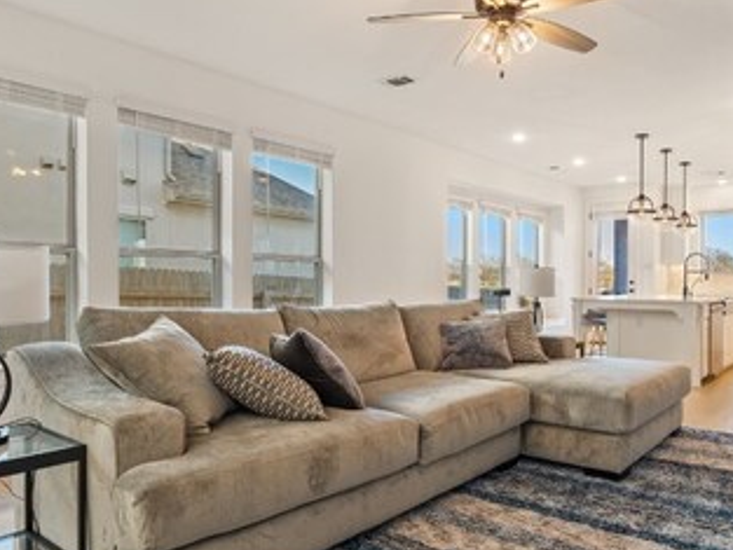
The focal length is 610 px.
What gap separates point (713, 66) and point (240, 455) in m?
4.29

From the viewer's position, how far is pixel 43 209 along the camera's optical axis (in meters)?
4.31

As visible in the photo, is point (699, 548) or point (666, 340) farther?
point (666, 340)

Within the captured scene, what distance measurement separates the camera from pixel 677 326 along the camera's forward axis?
5.94 m

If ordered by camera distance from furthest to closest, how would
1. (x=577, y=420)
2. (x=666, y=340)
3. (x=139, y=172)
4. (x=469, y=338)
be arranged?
(x=666, y=340) > (x=139, y=172) > (x=469, y=338) > (x=577, y=420)

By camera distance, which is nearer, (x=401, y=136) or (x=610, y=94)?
(x=610, y=94)

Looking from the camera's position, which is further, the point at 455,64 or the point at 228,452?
the point at 455,64

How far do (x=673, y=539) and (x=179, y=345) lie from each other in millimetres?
2230

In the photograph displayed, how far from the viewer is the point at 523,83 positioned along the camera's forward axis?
4932 millimetres

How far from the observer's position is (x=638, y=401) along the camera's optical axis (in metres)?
3.16

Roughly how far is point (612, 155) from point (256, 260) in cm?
480

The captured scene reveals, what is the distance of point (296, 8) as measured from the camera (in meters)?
3.83

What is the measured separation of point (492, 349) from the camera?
3976mm

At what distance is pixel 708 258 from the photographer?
9162 mm

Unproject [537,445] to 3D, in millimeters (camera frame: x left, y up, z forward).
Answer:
(-1013, -998, 3399)

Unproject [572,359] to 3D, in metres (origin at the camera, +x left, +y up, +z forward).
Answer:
(-1.54, -0.63, 4.28)

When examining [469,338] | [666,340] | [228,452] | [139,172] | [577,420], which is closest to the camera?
[228,452]

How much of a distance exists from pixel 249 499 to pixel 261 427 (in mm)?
438

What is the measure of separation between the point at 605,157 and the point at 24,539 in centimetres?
727

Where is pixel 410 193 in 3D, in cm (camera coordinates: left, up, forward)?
(-55, 90, 675)

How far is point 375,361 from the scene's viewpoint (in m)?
3.71

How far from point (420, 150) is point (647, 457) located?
4.36 metres

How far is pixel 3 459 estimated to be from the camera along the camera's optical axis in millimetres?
2050
